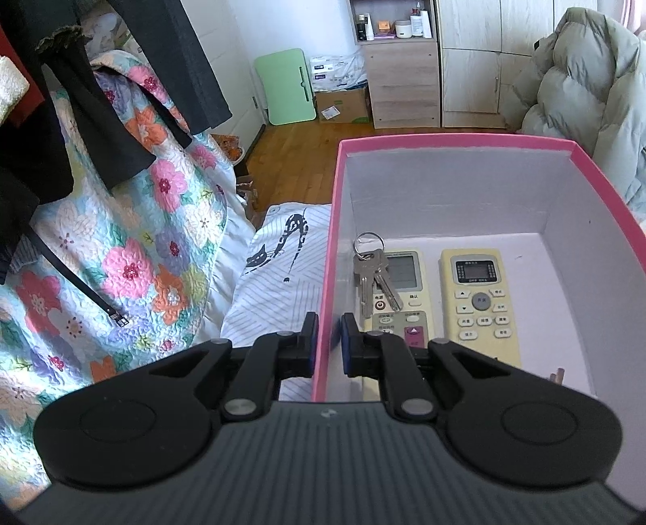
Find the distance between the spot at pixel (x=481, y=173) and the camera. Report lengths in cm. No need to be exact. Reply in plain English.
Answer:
In this image, the depth of the spot at pixel (x=481, y=173) is roughly 21 centimeters.
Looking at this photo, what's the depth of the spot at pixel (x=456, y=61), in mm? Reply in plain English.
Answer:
The range from the camera to the spot at pixel (x=456, y=61) is 1384 millimeters.
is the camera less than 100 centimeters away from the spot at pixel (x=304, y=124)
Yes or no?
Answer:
No.
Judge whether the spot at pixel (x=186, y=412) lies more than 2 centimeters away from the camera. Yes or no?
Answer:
Yes.
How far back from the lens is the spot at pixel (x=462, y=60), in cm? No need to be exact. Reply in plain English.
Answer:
From the lens, the spot at pixel (x=462, y=60) is about 137 centimeters away.
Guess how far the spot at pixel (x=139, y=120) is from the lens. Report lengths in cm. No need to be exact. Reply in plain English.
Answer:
From the viewpoint of this photo, the spot at pixel (x=139, y=120) is 70 centimeters away.
